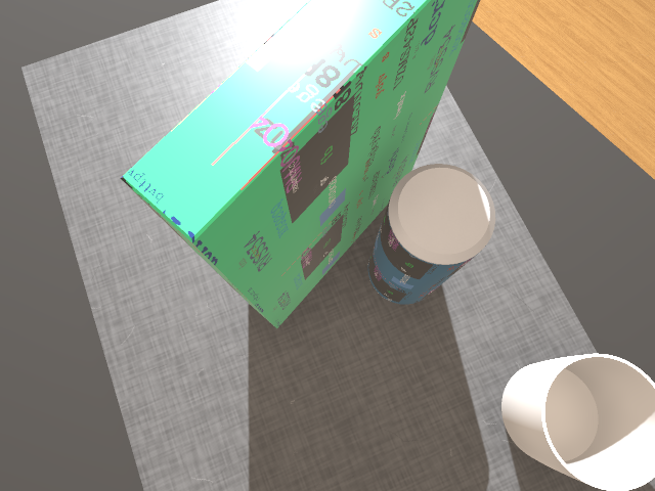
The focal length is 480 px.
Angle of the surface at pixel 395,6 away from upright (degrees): 90
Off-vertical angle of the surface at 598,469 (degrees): 2
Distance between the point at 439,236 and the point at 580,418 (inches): 7.9
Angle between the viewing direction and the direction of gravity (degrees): 16
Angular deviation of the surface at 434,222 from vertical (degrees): 90
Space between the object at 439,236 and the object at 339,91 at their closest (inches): 0.6
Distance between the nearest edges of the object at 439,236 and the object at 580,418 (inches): 3.1
